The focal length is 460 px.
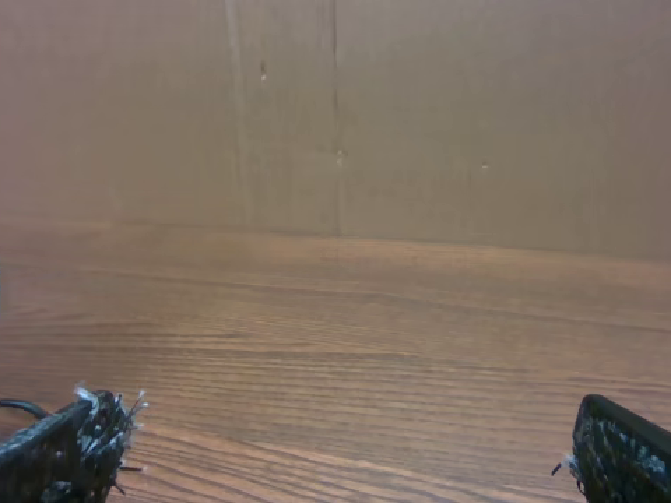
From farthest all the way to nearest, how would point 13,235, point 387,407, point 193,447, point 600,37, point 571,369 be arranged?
point 13,235 > point 600,37 > point 571,369 > point 387,407 > point 193,447

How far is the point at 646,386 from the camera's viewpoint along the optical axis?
35.3 cm

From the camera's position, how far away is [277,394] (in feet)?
1.21

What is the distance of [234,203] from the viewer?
687 millimetres

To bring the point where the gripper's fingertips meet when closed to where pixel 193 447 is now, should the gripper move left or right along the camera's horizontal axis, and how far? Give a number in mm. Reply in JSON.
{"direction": "left", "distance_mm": 104}

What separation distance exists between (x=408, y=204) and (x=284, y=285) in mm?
207

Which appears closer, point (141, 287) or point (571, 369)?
point (571, 369)

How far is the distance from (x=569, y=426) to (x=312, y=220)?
0.43 m

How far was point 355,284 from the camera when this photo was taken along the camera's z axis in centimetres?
52.9

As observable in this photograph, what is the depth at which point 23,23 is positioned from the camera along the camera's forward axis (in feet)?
2.19

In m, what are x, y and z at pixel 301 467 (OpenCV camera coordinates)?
(-0.023, 0.144, 0.304)

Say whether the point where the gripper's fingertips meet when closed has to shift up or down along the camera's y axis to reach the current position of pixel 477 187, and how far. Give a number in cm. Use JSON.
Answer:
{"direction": "up", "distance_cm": 11.7}

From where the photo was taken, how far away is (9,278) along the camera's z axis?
1.903ft

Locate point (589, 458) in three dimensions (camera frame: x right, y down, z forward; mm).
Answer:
(50, 41, 87)

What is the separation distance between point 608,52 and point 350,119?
0.31m

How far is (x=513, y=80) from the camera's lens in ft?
1.71

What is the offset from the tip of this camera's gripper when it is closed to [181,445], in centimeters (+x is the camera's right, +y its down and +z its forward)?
(-11.4, 10.4, 23.3)

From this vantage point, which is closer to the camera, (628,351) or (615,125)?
(628,351)

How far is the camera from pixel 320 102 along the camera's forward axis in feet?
1.95

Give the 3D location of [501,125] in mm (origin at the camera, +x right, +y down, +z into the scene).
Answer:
(203, -155, 545)

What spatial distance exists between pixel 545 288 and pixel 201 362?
371mm

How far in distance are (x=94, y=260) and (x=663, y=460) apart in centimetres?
66.4

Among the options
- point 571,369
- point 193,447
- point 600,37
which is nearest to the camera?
point 193,447

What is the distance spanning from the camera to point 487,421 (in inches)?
13.04

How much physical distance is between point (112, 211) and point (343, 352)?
1.733ft

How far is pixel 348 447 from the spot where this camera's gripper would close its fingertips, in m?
0.25

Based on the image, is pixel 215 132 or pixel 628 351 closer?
pixel 628 351
